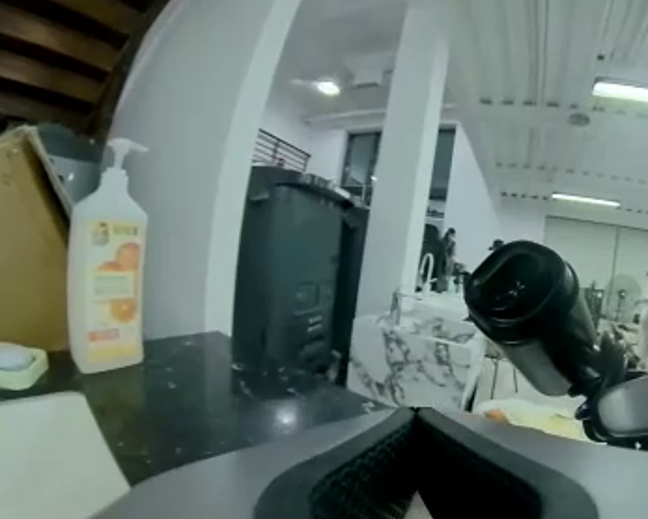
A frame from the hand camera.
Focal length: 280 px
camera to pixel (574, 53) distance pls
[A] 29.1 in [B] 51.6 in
[B] 51.6 in
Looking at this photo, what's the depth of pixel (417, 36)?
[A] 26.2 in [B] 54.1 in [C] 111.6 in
[B] 54.1 in
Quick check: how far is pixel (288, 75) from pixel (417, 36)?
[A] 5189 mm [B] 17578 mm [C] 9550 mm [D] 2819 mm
[A] 5189 mm
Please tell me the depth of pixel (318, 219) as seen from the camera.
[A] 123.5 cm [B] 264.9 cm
[A] 123.5 cm
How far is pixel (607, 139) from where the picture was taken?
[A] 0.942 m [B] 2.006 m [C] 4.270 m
[B] 2.006 m
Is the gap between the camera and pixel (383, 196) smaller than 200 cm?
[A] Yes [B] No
[A] Yes
